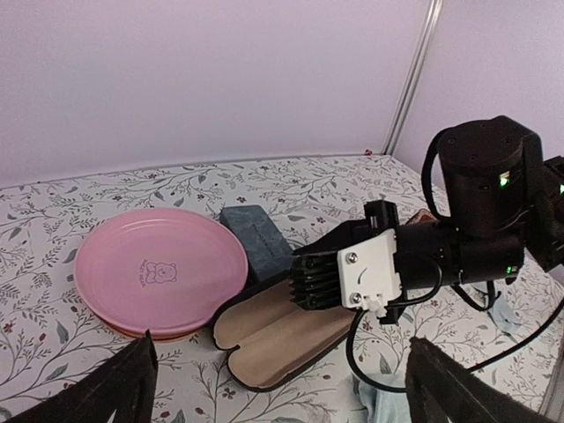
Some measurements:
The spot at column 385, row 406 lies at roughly 25.0 cm from the camera.
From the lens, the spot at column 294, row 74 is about 63.4 cm away.
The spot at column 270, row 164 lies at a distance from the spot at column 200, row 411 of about 52.8 cm.
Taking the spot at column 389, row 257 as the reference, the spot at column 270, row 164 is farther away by 45.7 cm.
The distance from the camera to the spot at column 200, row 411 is 21.8 cm.
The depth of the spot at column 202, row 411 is 21.9 cm.
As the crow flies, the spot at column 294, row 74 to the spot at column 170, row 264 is 50.1 cm.
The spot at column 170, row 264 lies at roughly 33.6 cm from the camera.
